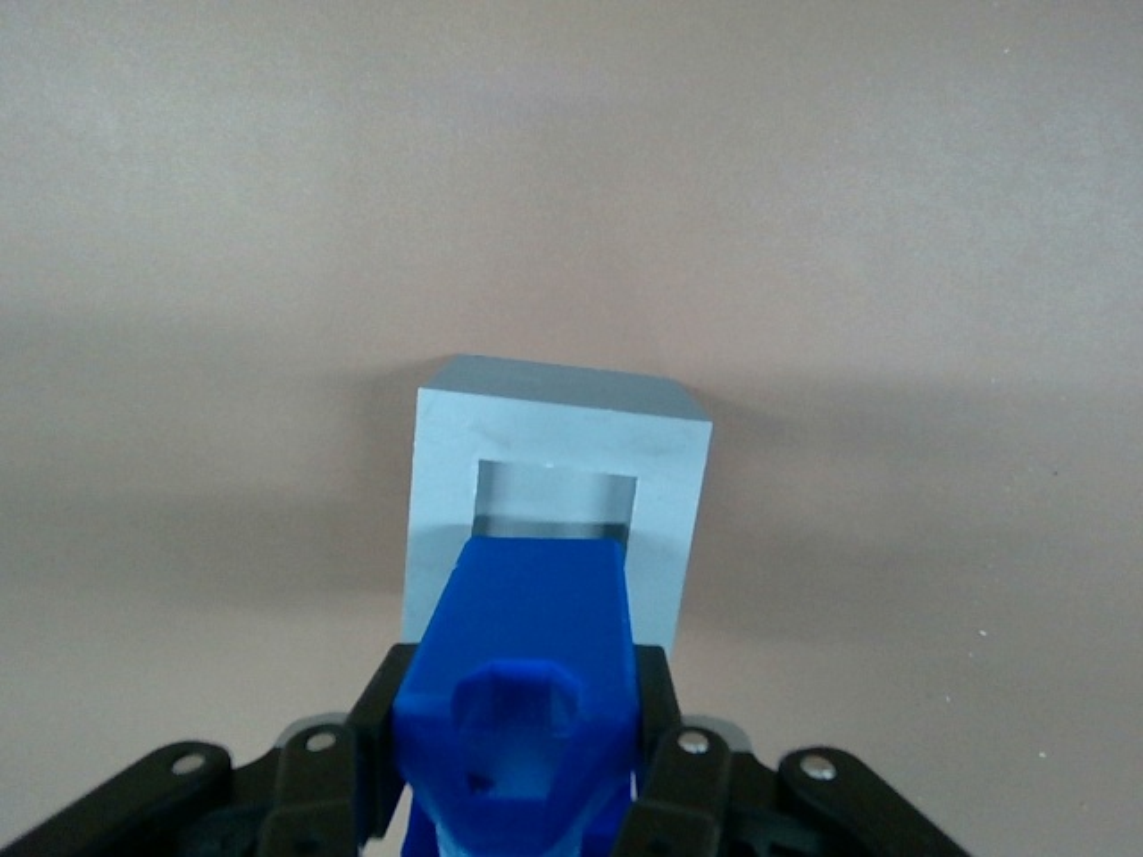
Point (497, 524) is 6.9 cm above the table.
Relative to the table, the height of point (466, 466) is 7.6 cm.
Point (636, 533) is 7.8 cm above the table.
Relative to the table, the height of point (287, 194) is 0.0 cm.
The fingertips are 14.3 cm off the table.
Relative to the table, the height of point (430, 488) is 7.6 cm.
